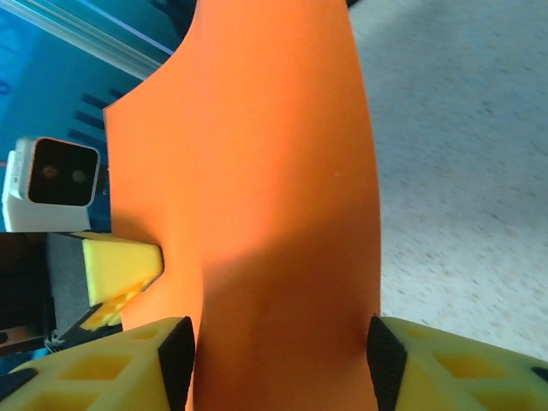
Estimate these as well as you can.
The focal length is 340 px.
What's the distance from my viewpoint to the spot at [118, 38] (cm)?
about 73.6 centimeters
Does the camera see the spot at [13, 86] at a greater distance than the spot at [230, 330]? Return a boolean.
true
Tell me how far it is between the spot at [13, 86] and the spot at [230, 330]. In cm, please.
about 80.3 centimeters
